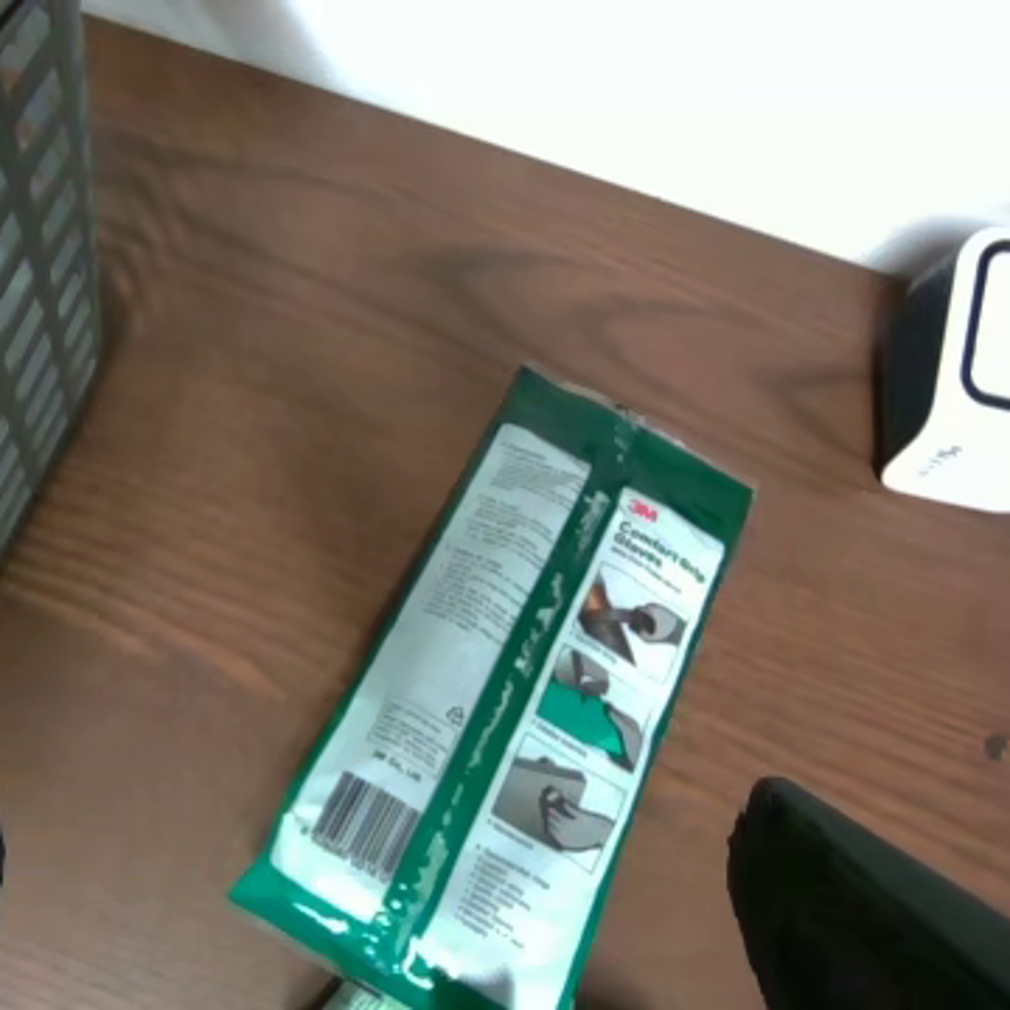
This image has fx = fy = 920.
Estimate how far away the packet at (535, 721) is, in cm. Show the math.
Physical size ≈ 13.2 cm
Edge pixels: (381, 636), (644, 781)
Size in pixels = sqrt((644 - 381)^2 + (781 - 636)^2) = 300 px
Distance from the camera = focal length * physical size / size in pixels = 920 * 13.2 / 300 = 40.5 cm
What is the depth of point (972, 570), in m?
0.477
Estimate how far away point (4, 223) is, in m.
0.255
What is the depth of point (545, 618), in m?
0.419
